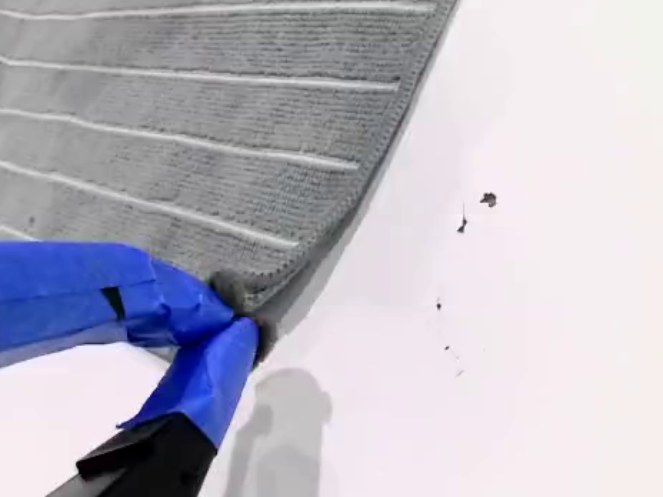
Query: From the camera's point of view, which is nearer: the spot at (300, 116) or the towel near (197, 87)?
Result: The nearer one is the spot at (300, 116).
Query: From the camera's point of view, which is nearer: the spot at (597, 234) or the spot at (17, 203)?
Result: The nearer one is the spot at (597, 234).
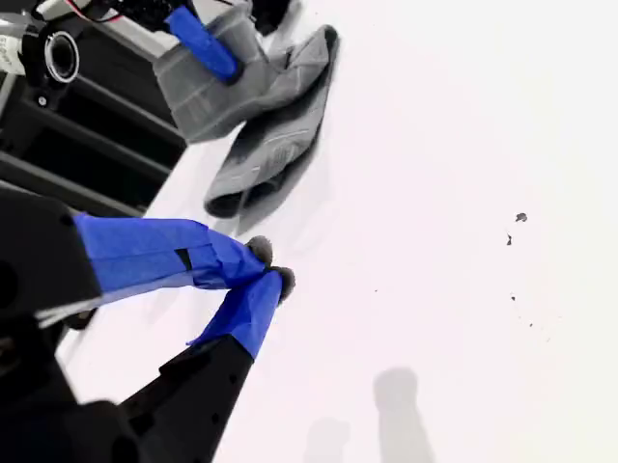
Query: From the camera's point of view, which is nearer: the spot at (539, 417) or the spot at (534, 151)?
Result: The nearer one is the spot at (539, 417).
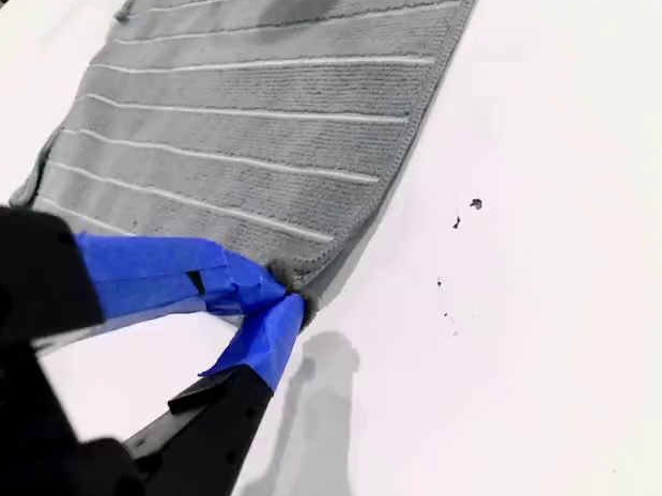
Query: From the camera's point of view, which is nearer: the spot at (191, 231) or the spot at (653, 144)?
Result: The nearer one is the spot at (653, 144).
